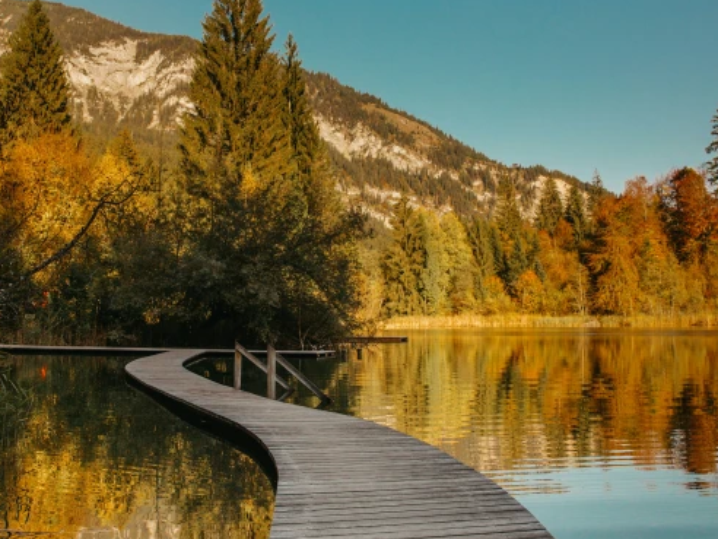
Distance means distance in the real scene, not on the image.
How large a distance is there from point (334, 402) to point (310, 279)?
7942 millimetres

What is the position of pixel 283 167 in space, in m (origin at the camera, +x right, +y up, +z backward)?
(-2.95, 3.99, -28.63)

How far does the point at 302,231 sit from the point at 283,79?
14510mm

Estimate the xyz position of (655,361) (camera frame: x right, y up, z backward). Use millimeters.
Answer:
(8513, -2639, -22037)

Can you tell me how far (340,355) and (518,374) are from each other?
684 centimetres

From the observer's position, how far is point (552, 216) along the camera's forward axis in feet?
221

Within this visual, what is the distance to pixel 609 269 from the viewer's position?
48.2m

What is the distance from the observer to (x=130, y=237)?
20.2m

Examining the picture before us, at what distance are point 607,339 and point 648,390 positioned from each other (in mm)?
19529

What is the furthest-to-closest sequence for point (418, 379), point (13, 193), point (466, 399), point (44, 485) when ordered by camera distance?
point (13, 193)
point (418, 379)
point (466, 399)
point (44, 485)

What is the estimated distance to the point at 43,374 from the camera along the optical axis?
16025 millimetres

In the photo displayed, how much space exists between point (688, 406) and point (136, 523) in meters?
10.2

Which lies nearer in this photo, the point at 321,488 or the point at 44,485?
the point at 321,488

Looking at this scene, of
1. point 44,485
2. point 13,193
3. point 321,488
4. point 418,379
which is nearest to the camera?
point 321,488

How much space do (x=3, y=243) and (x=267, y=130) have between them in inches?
884

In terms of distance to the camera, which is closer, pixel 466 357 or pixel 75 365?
pixel 75 365

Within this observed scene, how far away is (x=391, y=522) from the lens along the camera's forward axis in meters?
4.31

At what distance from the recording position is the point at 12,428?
935cm

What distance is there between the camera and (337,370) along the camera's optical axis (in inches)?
749

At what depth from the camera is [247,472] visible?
7.51 m

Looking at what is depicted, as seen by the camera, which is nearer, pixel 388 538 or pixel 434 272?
pixel 388 538

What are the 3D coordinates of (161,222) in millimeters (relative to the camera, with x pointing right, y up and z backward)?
(-5792, 1369, -21249)

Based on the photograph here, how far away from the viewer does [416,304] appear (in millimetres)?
52015
